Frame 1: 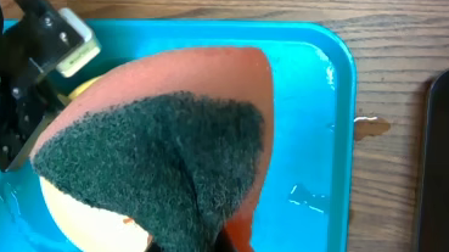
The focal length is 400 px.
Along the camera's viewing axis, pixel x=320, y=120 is thirty-six centimetres out.
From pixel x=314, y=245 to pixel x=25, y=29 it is thirty centimetres.
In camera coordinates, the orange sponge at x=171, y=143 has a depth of eight centimetres.
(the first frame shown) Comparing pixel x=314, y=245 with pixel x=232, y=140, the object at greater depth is pixel x=314, y=245.
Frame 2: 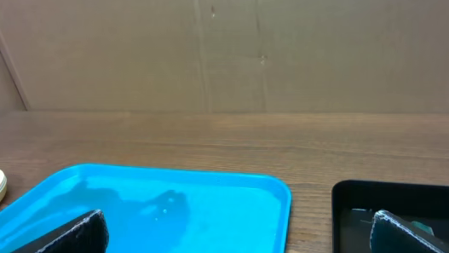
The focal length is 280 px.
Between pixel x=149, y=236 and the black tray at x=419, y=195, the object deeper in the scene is pixel x=149, y=236.
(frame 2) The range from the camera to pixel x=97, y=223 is nine centimetres.
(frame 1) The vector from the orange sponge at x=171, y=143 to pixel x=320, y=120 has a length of twenty-nine centimetres.
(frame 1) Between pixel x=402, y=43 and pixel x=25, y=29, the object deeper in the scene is pixel x=402, y=43.
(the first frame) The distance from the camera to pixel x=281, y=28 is thirty-five centimetres.
